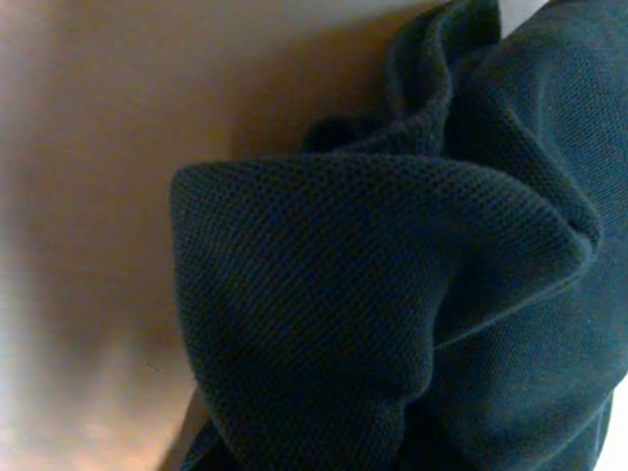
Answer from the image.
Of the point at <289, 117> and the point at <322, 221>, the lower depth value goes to the point at <322, 221>.
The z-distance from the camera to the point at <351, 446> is 7cm.
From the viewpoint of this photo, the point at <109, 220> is 9cm away.
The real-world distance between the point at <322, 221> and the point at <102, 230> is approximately 5cm.
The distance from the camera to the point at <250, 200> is 7cm.
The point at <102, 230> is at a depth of 9cm.
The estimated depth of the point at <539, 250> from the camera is 8cm.
